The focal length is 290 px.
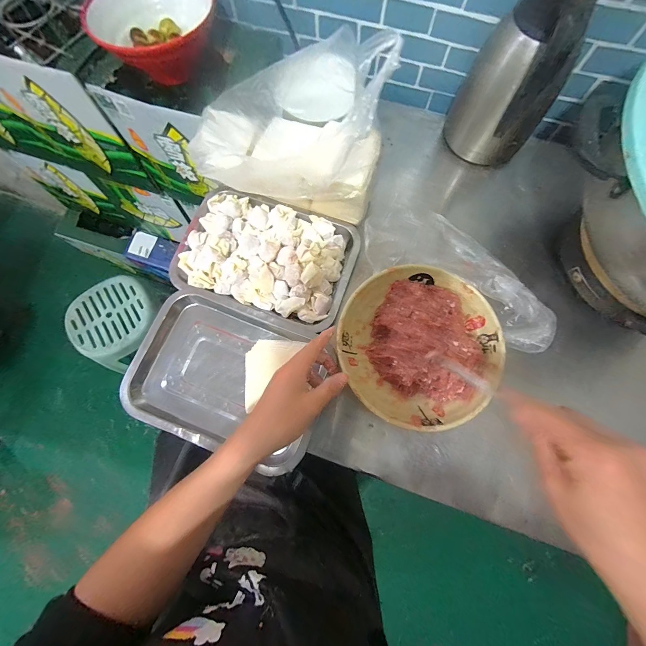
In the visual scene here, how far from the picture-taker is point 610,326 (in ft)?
1.35

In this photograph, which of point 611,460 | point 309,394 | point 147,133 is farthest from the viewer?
point 147,133

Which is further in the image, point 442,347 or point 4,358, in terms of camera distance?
point 4,358

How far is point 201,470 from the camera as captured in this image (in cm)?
28.3

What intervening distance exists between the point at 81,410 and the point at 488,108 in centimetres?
161.2

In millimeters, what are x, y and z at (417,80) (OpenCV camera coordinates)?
(161, -413, 501)

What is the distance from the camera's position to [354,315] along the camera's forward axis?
367mm

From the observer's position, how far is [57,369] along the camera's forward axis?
129.6 centimetres

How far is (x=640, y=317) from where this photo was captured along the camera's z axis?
1.199ft

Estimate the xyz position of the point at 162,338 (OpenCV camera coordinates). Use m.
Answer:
(-0.222, 0.022, 0.408)

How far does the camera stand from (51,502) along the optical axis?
111.1 centimetres

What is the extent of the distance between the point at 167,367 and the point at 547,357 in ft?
1.75

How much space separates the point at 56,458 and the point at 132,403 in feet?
3.99

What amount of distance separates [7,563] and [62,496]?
0.24m

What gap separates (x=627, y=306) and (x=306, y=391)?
1.338 ft

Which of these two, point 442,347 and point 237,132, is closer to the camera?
point 442,347

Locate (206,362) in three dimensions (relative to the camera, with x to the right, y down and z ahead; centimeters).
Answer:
(-16.2, 5.5, 40.9)

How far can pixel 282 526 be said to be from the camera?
0.40 m

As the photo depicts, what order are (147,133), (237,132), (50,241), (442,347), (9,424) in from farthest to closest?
(50,241) > (9,424) > (147,133) > (237,132) > (442,347)

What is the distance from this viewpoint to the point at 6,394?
121.8 cm

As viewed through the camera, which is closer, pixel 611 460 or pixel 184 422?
pixel 611 460

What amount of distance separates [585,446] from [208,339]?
0.40 m

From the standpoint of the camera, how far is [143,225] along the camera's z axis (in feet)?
3.41
